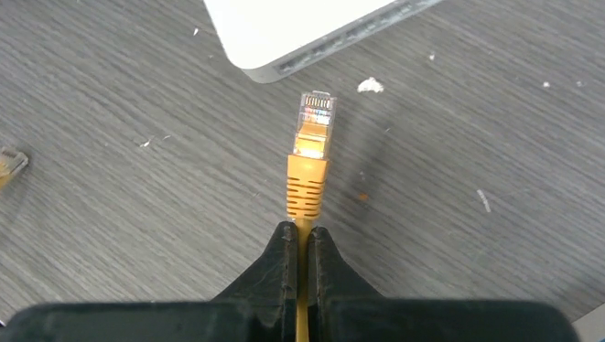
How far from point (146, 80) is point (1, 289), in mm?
About 127 mm apart.
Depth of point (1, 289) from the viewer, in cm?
Around 19.6 cm.
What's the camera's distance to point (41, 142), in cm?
19.5 cm, roughly.
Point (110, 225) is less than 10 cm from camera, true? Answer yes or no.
no
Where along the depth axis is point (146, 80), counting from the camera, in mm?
I'd say 186 mm.
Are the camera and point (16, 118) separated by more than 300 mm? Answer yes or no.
no
